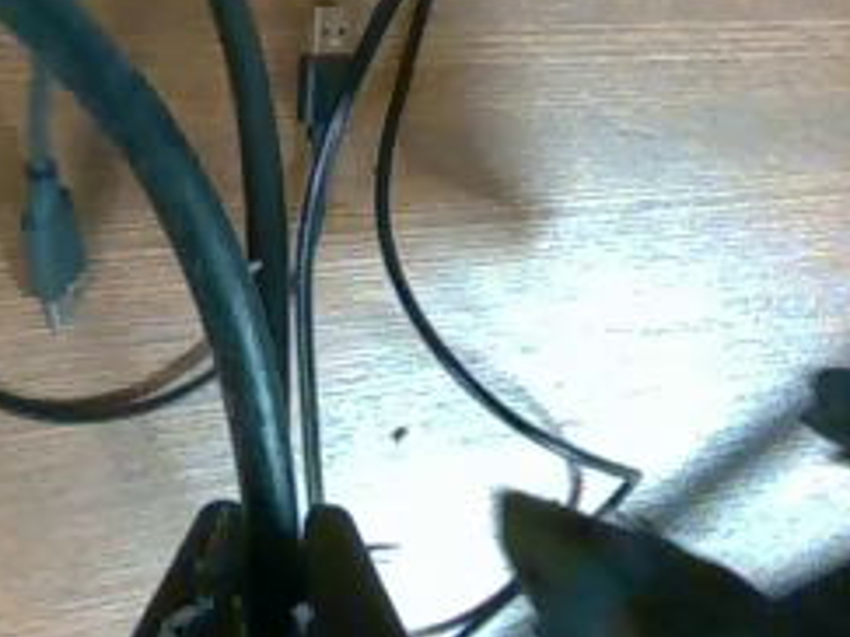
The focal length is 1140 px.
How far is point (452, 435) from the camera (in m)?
0.332
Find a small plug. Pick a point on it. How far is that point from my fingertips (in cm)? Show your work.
Where the fingertips would meet: pixel (290, 565), depth ≈ 9.5 cm
Small plug: pixel (54, 215), depth ≈ 27.3 cm
Ahead = object depth - fingertip depth = 27.3 - 9.5 = 17.8 cm
Right of the fingertips ≈ -5.8 cm
Down from the fingertips ≈ -2.1 cm
Distance = sqrt(ahead^2 + right^2 + down^2) = sqrt(17.8^2 + (-5.8)^2 + (-2.1)^2) = 18.8 cm
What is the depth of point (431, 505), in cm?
33.5
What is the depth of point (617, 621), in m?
0.206
